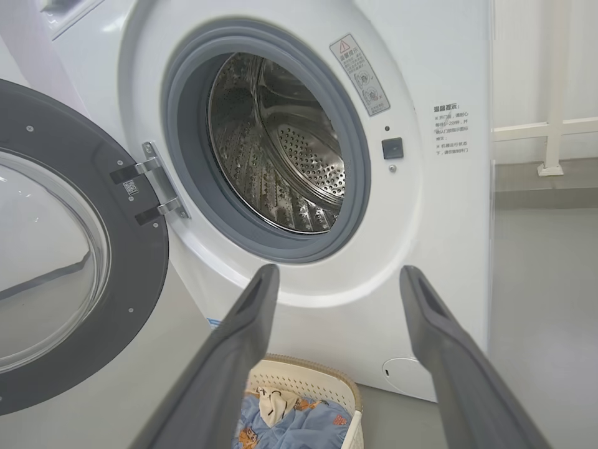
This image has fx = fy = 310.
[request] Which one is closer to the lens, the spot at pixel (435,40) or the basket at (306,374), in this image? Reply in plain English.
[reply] The spot at pixel (435,40) is closest.
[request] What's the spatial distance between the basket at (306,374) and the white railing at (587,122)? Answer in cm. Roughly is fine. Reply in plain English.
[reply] I get 116 cm.
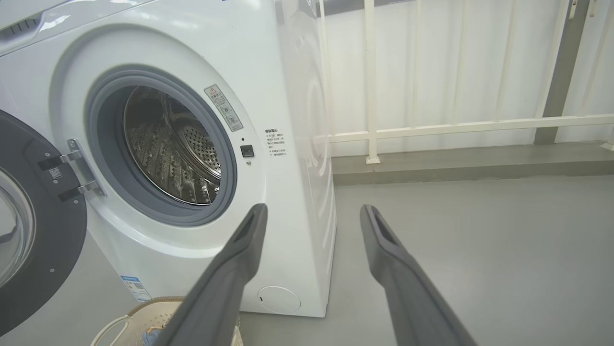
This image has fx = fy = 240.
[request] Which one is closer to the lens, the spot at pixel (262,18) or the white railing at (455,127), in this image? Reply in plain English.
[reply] The spot at pixel (262,18) is closest.
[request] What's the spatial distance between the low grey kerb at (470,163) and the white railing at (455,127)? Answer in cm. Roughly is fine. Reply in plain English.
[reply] I get 20 cm.
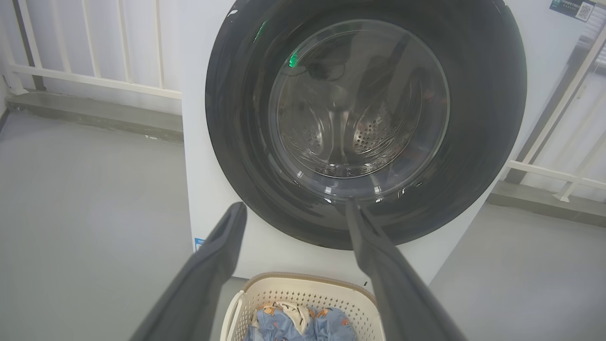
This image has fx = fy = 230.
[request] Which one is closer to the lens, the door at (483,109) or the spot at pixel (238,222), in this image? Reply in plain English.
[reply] The spot at pixel (238,222) is closest.
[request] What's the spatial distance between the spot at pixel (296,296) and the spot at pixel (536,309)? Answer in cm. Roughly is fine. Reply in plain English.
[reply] I get 80 cm.
